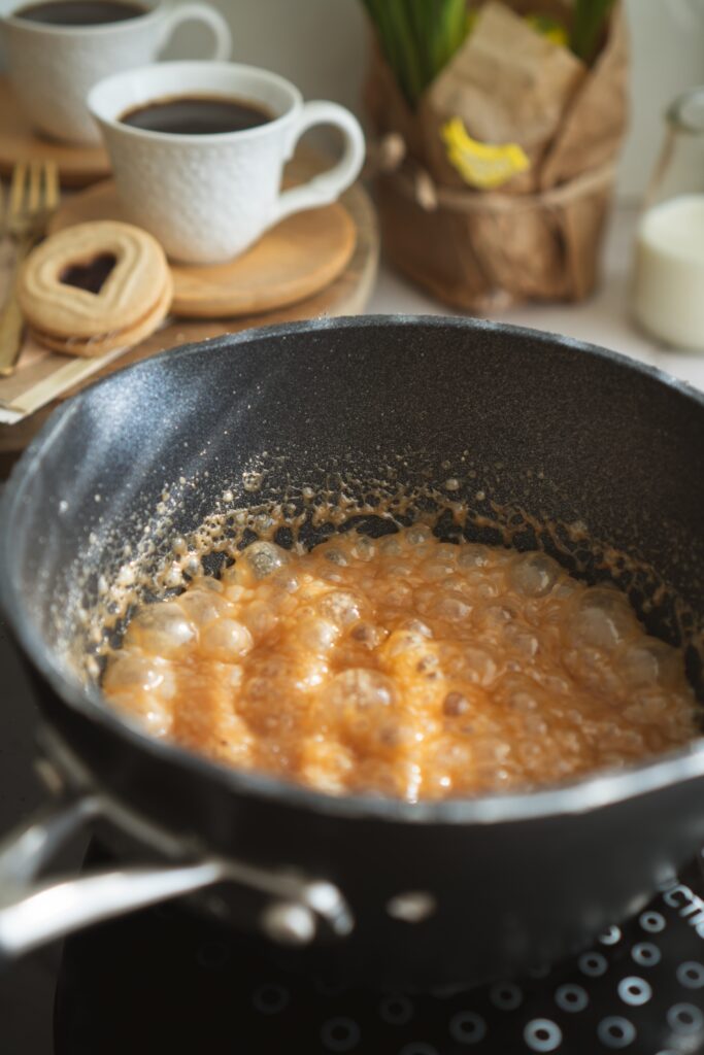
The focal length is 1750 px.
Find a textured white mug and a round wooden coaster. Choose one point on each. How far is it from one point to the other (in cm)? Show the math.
Textured white mug: pixel (216, 166), depth ≈ 74.8 cm
Round wooden coaster: pixel (249, 272), depth ≈ 77.3 cm
Offset in the image plane ≈ 4.4 cm
Depth offset = 77.3 − 74.8 = 2.5 cm
Distance = √(offset in the image plane² + depth offset²) = √(4.4² + 2.5²) = 5.1 cm
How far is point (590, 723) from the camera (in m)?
0.564
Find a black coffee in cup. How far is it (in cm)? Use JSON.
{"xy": [197, 115], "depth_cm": 78.6}
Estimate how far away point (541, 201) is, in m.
0.847
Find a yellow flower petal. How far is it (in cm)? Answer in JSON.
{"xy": [481, 158], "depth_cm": 82.6}
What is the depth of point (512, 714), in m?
0.561
